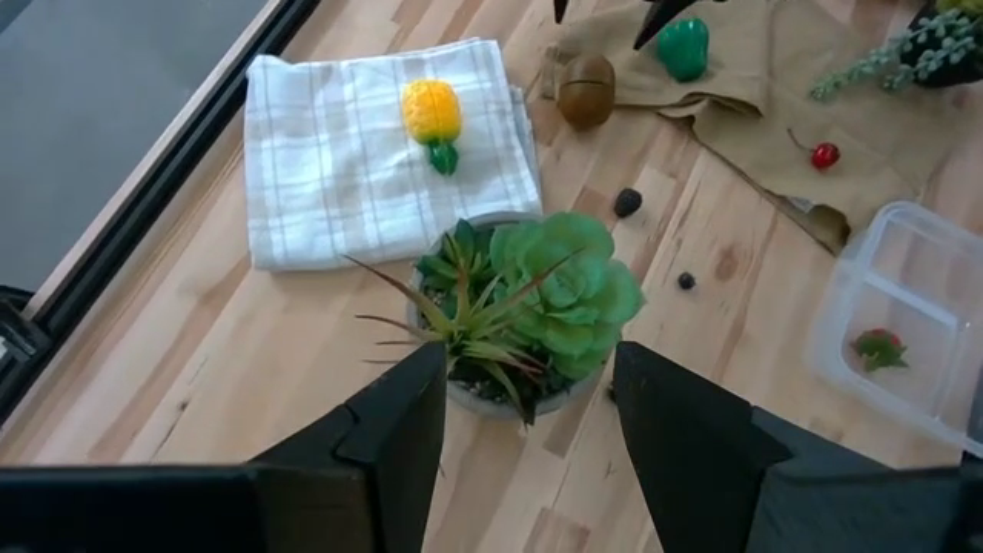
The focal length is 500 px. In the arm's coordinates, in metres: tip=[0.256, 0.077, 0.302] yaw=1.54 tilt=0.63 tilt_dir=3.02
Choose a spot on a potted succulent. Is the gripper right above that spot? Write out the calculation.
Potted succulent: pixel (519, 291)
Where the gripper would land: (491, 402)
Offset right in the image ≈ 0.012 m
Offset up in the image ≈ 0.054 m
Image right, in the arm's axes = (cos(yaw), sin(yaw)) = (cos(1.54), sin(1.54)) = (0.031, 1.000)
Image up, in the arm's axes = (-sin(yaw), cos(yaw)) = (-1.000, 0.031)
Move = offset right × image right + offset up × image up = 0.012 × (0.031, 1.000) + 0.054 × (-1.000, 0.031) = (-0.054, 0.014) m
Target = tip + move = (0.256, 0.077) + (-0.054, 0.014) = (0.202, 0.091) m
Distance to move = √((-0.054)² + 0.014²) = 0.056 m
Lined up (within 0.02 m)? 0.056 ≥ 0.02, so no
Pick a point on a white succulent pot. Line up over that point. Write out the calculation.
White succulent pot: pixel (496, 409)
Where the gripper would land: (491, 402)
Offset right in the image ≈ 0.003 m
Offset up in the image ≈ -0.004 m
Image right, in the arm's axes = (cos(yaw), sin(yaw)) = (cos(1.54), sin(1.54)) = (0.031, 1.000)
Image up, in the arm's axes = (-sin(yaw), cos(yaw)) = (-1.000, 0.031)
Move = offset right × image right + offset up × image up = 0.003 × (0.031, 1.000) + (-0.004) × (-1.000, 0.031) = (0.004, 0.003) m
Target = tip + move = (0.256, 0.077) + (0.004, 0.003) = (0.260, 0.080) m
Distance to move = √(0.004² + 0.003²) = 0.005 m
Lined up to begin with (within 0.02 m)? 0.005 < 0.02, so yes
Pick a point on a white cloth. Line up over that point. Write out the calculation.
White cloth: pixel (349, 197)
Where the gripper would land: (491, 402)
Offset right in the image ≈ -0.116 m
Offset up in the image ≈ 0.174 m
Image right, in the arm's axes = (cos(yaw), sin(yaw)) = (cos(1.54), sin(1.54)) = (0.031, 1.000)
Image up, in the arm's axes = (-sin(yaw), cos(yaw)) = (-1.000, 0.031)
Move = offset right × image right + offset up × image up = -0.116 × (0.031, 1.000) + 0.174 × (-1.000, 0.031) = (-0.178, -0.111) m
Target = tip + move = (0.256, 0.077) + (-0.178, -0.111) = (0.078, -0.034) m
Distance to move = √((-0.178)² + (-0.111)²) = 0.210 m
Lined up to begin with (within 0.02 m)? 0.210 ≥ 0.02, so no
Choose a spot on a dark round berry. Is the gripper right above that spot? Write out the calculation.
Dark round berry: pixel (630, 197)
Where the gripper would land: (491, 402)
Offset right in the image ≈ 0.131 m
Offset up in the image ≈ 0.184 m
Image right, in the arm's axes = (cos(yaw), sin(yaw)) = (cos(1.54), sin(1.54)) = (0.031, 1.000)
Image up, in the arm's axes = (-sin(yaw), cos(yaw)) = (-1.000, 0.031)
Move = offset right × image right + offset up × image up = 0.131 × (0.031, 1.000) + 0.184 × (-1.000, 0.031) = (-0.180, 0.137) m
Target = tip + move = (0.256, 0.077) + (-0.180, 0.137) = (0.076, 0.214) m
Distance to move = √((-0.180)² + 0.137²) = 0.226 m
Lined up (within 0.02 m)? 0.226 ≥ 0.02, so no
